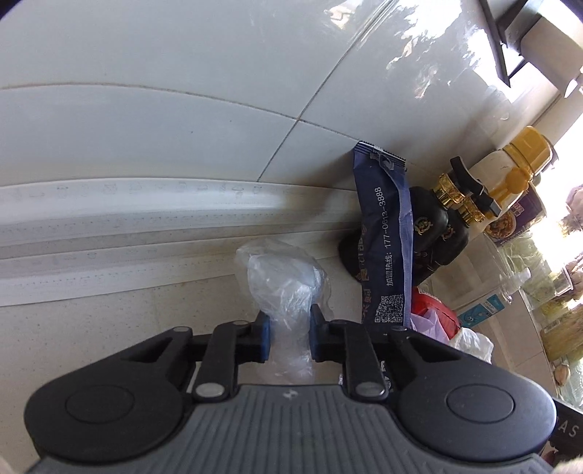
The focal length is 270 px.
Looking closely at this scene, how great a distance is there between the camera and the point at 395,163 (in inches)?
7.70

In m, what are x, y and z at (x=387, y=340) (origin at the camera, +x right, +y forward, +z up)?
(0.035, 0.090, -0.034)

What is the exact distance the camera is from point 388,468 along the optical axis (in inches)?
1.35

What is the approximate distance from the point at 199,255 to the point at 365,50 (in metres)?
0.162

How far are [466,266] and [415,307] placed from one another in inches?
6.43

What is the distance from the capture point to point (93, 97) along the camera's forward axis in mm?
71

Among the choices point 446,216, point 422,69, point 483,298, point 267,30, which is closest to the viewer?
point 267,30

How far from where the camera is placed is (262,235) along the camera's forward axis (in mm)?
206

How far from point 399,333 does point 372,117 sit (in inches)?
5.42

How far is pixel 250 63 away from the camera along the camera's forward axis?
95 mm

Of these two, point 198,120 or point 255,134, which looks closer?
point 198,120

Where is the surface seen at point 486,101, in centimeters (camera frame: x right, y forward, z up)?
(19.8, 18.9, 14.6)

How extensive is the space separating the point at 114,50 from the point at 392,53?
0.445 feet

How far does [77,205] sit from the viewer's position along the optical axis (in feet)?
0.319

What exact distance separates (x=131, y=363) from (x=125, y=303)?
0.293 feet

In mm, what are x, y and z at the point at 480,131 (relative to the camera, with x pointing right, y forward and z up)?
(225, 241, 135)

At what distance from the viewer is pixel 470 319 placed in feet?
0.989

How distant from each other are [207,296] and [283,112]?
0.402ft

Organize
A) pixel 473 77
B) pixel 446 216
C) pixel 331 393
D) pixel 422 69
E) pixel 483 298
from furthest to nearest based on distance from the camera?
pixel 483 298 > pixel 446 216 > pixel 473 77 > pixel 422 69 > pixel 331 393

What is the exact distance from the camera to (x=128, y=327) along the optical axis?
0.130 m

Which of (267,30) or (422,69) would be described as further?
(422,69)

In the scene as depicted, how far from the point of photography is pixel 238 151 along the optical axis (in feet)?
0.454

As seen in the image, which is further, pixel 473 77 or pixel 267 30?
pixel 473 77
